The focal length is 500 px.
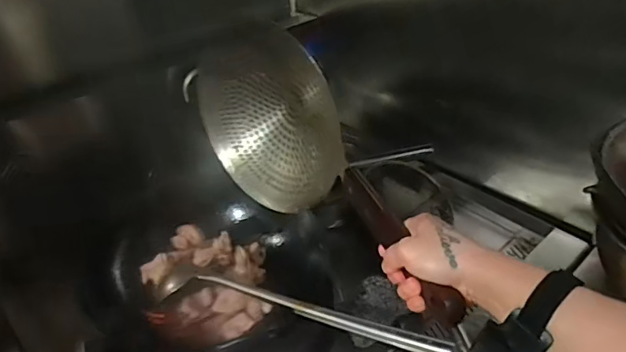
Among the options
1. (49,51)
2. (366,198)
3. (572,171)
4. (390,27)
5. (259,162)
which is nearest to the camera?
(366,198)

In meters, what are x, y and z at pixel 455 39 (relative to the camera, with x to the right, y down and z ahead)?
(0.323, -0.309, 1.142)

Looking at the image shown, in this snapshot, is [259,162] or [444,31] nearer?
[259,162]

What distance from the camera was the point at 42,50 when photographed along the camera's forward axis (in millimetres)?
1524

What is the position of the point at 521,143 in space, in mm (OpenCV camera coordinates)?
(463, -73, 1115)

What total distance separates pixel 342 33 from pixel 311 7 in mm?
129

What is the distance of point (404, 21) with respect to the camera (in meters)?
1.172

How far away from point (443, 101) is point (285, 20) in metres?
0.468

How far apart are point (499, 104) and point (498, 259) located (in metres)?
0.799

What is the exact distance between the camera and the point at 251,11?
1.304 m

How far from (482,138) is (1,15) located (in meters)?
1.343

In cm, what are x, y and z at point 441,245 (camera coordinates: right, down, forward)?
(11.3, 6.1, 44.1)

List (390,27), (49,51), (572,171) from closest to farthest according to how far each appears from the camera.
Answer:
(572,171)
(390,27)
(49,51)

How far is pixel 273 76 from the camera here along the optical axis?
796mm

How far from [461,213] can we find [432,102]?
27.0 cm

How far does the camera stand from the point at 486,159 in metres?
1.155

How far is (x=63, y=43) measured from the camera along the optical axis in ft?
5.106

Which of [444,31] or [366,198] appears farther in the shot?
[444,31]

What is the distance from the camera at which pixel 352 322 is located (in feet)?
2.143

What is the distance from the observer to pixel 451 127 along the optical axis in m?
1.186

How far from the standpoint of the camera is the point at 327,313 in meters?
0.673

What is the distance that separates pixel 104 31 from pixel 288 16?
27.03 inches
